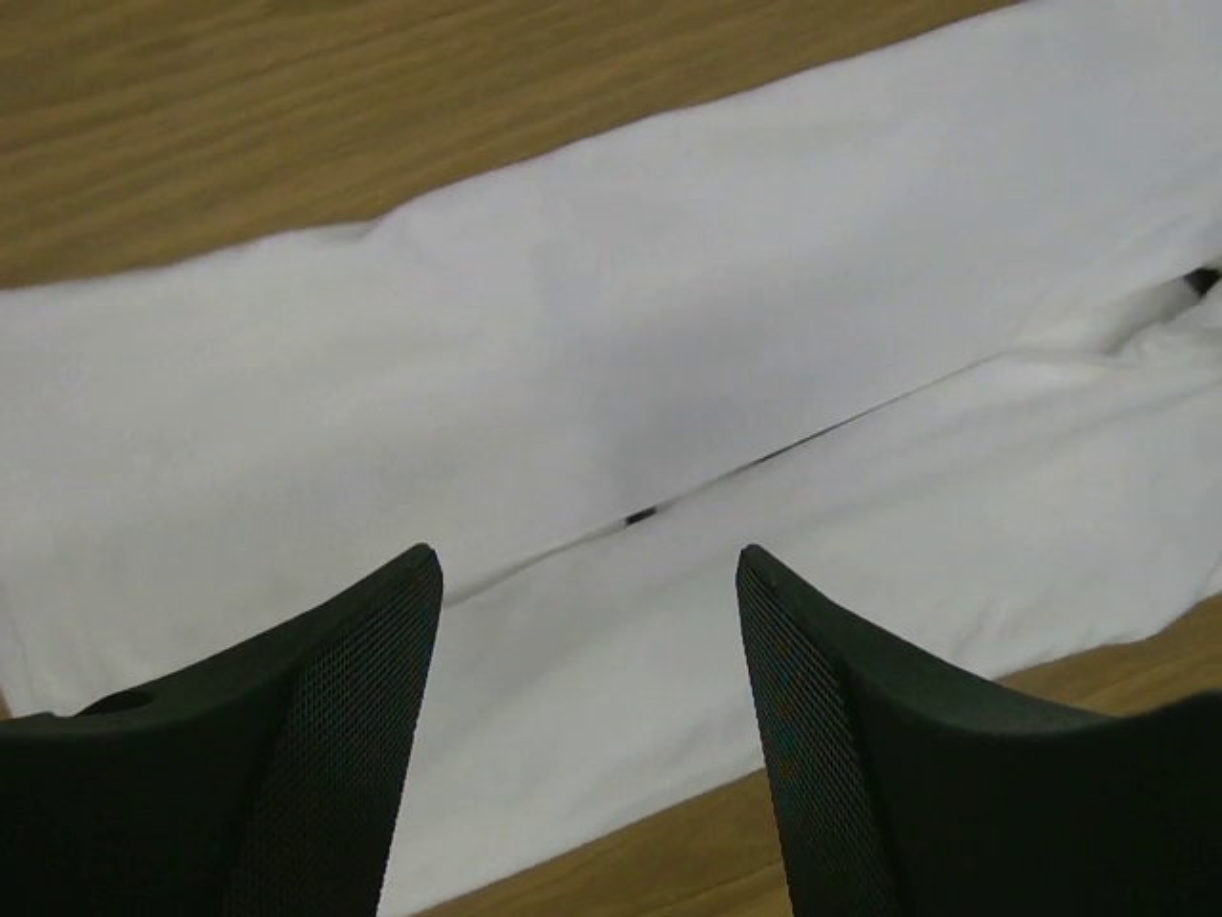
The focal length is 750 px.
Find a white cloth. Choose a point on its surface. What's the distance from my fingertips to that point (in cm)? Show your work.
Where the fingertips would meet: at (583, 562), depth ≈ 14.9 cm
White cloth: at (579, 333), depth ≈ 24.8 cm
Forward = object depth − fingertip depth = 24.8 − 14.9 = 9.9 cm
Right of the fingertips ≈ -0.6 cm
Down from the fingertips ≈ -6.3 cm
Distance = √(forward² + right² + down²) = √(9.9² + (-0.6)² + (-6.3)²) = 11.7 cm
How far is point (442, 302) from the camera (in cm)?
24.2
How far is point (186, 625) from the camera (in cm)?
23.7
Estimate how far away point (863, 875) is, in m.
0.075
